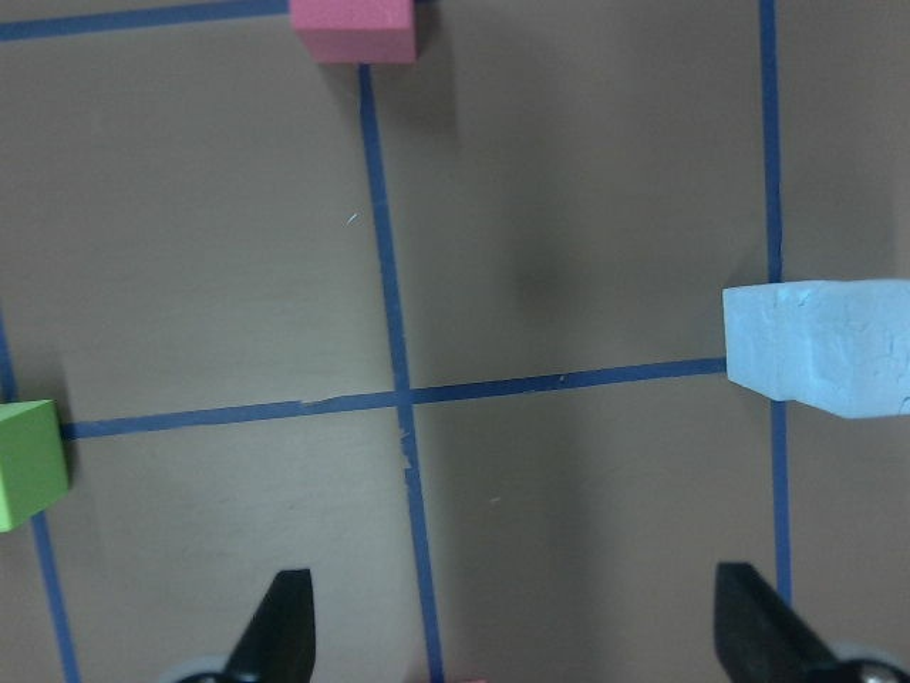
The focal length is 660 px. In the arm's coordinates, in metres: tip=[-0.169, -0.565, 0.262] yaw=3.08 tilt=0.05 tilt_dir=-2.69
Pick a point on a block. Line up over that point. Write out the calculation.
Block: pixel (33, 466)
Spot straight below the gripper: (463, 398)
Gap right in the image ≈ -0.247 m
Gap up in the image ≈ -0.026 m
Image right, in the arm's axes = (cos(yaw), sin(yaw)) = (cos(3.08), sin(3.08)) = (-0.998, 0.062)
Image up, in the arm's axes = (-sin(yaw), cos(yaw)) = (-0.062, -0.998)
Move = gap right · image right + gap up · image up = -0.247 · (-0.998, 0.062) + (-0.026) · (-0.062, -0.998) = (0.248, 0.011) m
Goal = tip + move = (-0.169, -0.565) + (0.248, 0.011) = (0.079, -0.554) m
Distance to move = √(0.248² + 0.011²) = 0.248 m
Lined up to begin with (within 0.02 m)? 0.248 ≥ 0.02, so no
